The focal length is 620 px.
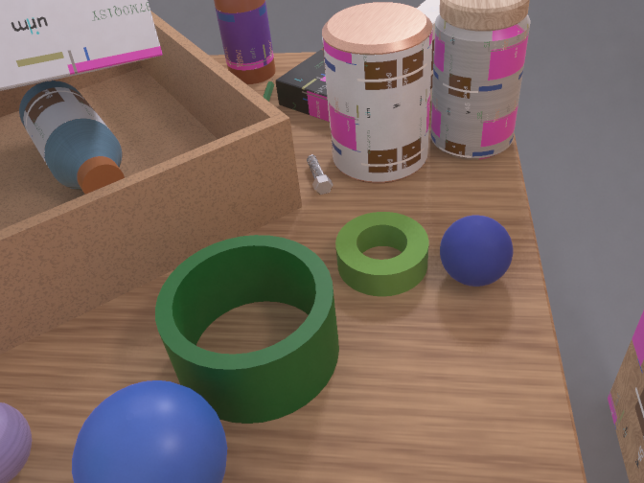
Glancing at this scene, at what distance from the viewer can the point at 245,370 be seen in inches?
11.47

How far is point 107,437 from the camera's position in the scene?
25.0 cm

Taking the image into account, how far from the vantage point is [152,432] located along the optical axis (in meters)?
0.25

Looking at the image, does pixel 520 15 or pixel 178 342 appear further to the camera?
pixel 520 15

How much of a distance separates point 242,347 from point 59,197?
0.22 metres

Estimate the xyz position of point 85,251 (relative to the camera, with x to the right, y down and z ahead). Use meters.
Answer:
(-0.140, 0.006, 0.366)

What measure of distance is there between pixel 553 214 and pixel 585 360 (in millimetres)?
385

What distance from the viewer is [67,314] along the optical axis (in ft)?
1.26

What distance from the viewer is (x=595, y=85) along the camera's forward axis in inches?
66.81

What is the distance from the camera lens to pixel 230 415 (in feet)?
1.05

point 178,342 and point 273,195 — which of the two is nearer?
point 178,342

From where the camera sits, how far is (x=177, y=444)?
0.25 meters

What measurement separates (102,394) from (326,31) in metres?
0.27

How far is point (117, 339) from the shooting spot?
37.2 centimetres

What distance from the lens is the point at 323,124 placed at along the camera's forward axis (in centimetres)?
52.9

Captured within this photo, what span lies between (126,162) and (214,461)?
0.31 m

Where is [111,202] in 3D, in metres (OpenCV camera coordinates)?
(-0.122, -0.023, 0.359)

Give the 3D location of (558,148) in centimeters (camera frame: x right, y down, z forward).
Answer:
(57.5, -22.7, 150.3)

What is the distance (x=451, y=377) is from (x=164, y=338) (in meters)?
0.15

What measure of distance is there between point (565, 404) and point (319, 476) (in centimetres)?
13.0
